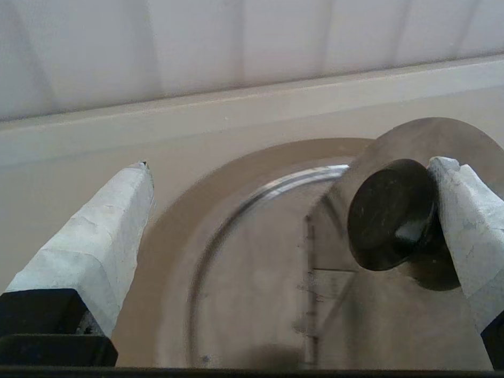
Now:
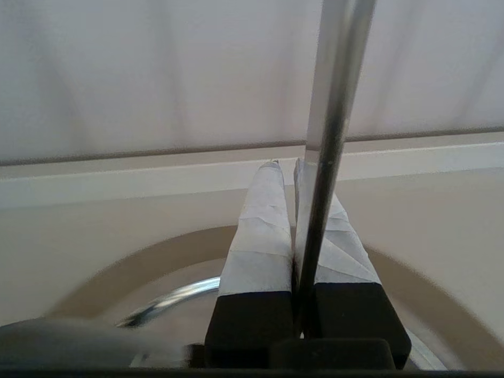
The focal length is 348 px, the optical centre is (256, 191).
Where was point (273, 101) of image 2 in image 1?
out of view
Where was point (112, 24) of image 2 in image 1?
out of view
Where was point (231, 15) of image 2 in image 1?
out of view
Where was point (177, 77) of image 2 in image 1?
out of view
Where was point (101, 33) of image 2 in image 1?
out of view
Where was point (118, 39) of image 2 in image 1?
out of view
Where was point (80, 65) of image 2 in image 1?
out of view
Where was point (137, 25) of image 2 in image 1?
out of view
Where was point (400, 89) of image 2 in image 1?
out of view
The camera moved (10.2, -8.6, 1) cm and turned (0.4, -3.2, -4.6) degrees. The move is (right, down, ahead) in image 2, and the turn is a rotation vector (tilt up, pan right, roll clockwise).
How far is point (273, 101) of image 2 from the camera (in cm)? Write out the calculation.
Match in image 1: out of view, so can't triangulate
Estimated depth: about 26.8 cm
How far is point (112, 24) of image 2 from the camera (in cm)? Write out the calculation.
Match in image 1: out of view, so can't triangulate
Estimated depth: about 21.7 cm
